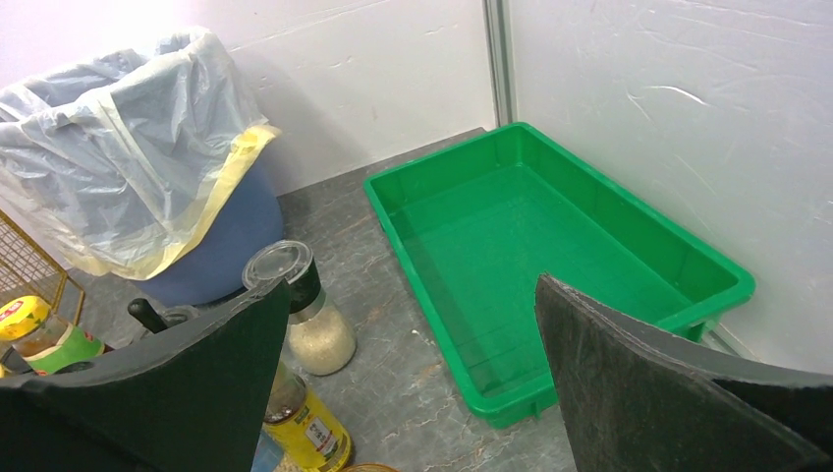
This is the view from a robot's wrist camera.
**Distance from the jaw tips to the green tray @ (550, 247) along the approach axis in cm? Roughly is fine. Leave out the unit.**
22

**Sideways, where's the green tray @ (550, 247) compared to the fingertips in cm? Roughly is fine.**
16 right

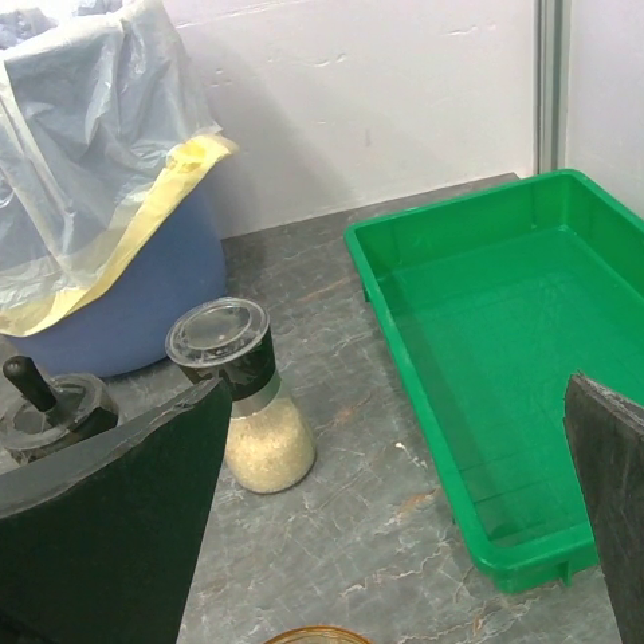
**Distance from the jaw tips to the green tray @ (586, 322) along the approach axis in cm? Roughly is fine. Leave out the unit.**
23

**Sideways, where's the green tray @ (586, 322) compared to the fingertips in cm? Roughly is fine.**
16 right

